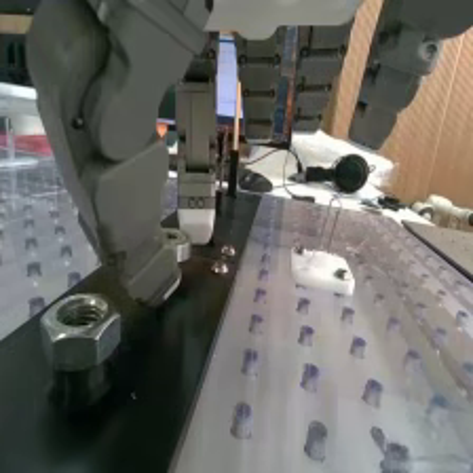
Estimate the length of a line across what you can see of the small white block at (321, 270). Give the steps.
Physical size: about 3.8 cm
Edges: (291, 265), (353, 277)
Size in the image = sqrt((353 - 291)^2 + (277 - 265)^2) = 63 px
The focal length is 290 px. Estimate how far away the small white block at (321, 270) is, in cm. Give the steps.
Depth = focal length * physical size / size in the image = 290 * 3.8 / 63 = 17.5 cm
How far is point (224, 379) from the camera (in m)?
0.106
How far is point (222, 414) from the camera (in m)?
0.093
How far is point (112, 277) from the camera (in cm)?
14.1
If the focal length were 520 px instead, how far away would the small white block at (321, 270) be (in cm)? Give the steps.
Depth = focal length * physical size / size in the image = 520 * 3.8 / 63 = 31.4 cm
